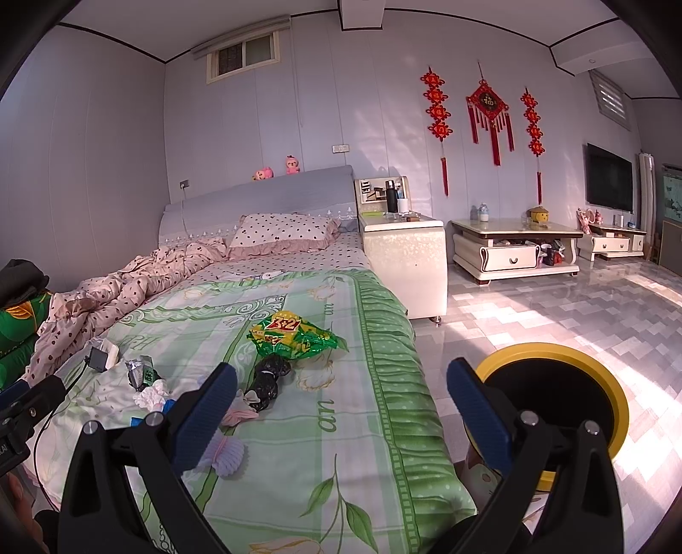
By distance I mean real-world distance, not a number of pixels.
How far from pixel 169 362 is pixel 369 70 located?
9.242ft

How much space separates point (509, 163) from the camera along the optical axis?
2145 mm

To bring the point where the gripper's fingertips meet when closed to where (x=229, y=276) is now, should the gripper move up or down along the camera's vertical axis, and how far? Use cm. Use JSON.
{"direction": "up", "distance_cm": 10.9}

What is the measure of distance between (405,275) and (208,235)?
175.6 cm

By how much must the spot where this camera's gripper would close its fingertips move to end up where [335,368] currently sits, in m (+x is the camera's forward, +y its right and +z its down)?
(0.310, -0.010, 0.098)

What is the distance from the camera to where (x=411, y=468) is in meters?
0.239

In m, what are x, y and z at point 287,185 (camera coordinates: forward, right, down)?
(2.157, -0.468, -0.928)

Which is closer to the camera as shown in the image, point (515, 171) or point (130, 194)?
point (130, 194)

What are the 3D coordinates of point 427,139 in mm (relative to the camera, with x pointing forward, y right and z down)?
(2144, 841, -1473)

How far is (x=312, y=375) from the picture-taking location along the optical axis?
0.433 metres

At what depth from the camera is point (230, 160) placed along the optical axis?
2279mm

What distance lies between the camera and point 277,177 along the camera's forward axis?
2.243 meters

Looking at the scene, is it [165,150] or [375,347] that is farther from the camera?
[165,150]

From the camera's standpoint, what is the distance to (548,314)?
1.356m

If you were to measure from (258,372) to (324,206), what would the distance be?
1.857 metres

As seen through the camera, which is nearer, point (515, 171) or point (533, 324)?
point (533, 324)

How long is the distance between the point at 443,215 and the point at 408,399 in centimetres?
243.1

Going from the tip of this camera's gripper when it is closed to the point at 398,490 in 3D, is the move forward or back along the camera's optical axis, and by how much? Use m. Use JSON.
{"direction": "forward", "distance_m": 0.083}

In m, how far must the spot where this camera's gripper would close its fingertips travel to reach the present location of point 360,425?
0.229

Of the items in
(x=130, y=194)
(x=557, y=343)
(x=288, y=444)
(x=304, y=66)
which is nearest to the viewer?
(x=288, y=444)

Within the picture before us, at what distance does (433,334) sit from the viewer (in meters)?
1.416

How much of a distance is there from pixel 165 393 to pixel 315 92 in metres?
2.690

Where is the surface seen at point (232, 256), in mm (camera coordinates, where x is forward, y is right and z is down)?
(1781, -786, -246)

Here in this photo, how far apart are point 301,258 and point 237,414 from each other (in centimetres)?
132.3

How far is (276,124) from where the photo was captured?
7.045 ft

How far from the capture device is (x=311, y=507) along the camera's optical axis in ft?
0.659

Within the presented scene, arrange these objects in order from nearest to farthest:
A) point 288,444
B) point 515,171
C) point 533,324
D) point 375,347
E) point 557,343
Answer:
point 288,444 < point 375,347 < point 557,343 < point 533,324 < point 515,171
